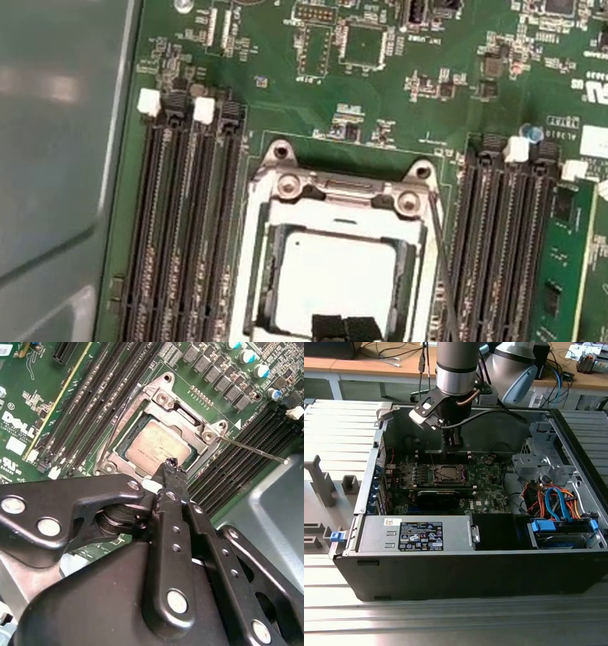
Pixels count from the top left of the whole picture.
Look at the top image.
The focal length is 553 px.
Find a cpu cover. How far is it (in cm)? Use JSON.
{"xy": [248, 279], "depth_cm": 21.5}
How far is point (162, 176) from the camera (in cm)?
21.6
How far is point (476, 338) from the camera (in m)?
0.212
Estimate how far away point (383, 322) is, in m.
0.207
